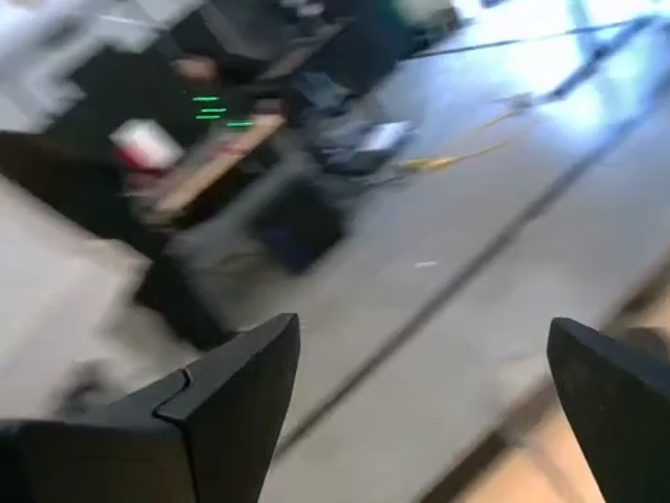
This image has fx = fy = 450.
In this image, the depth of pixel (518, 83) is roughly 302 centimetres.
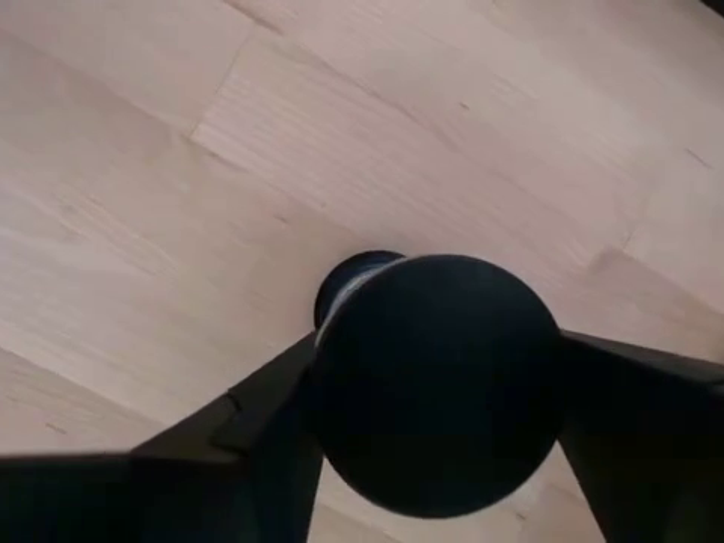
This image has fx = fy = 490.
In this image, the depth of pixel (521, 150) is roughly 18 centimetres.
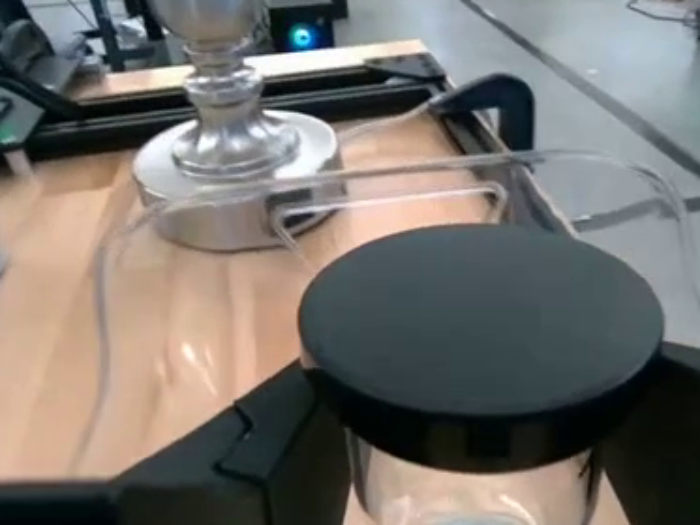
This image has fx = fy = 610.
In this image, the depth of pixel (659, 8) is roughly 353 centimetres.
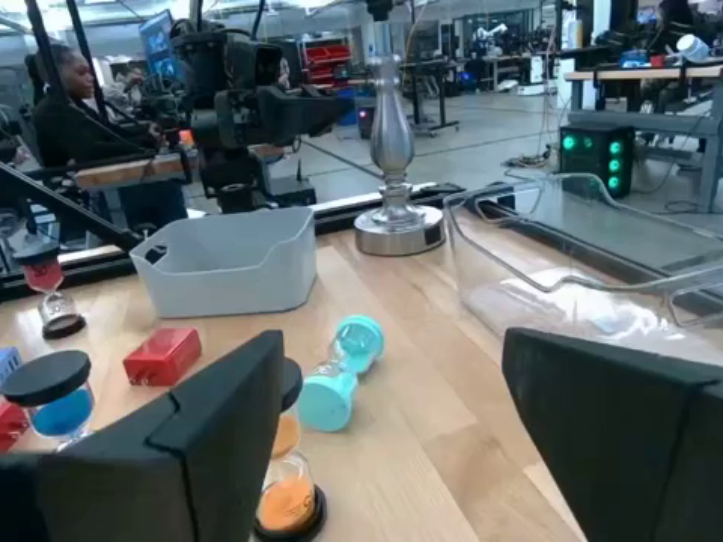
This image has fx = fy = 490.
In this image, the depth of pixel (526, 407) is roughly 10 centimetres.
